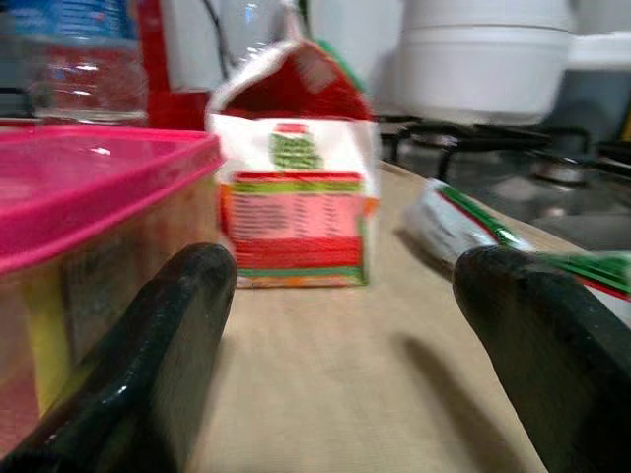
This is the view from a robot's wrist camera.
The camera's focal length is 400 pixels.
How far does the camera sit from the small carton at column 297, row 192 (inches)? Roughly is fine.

6 in

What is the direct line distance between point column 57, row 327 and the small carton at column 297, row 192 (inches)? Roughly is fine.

4 in

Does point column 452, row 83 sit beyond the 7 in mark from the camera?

yes

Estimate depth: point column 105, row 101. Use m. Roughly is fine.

0.23 m

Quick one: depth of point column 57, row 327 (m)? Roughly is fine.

0.07 m

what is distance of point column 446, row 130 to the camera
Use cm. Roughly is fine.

45 cm

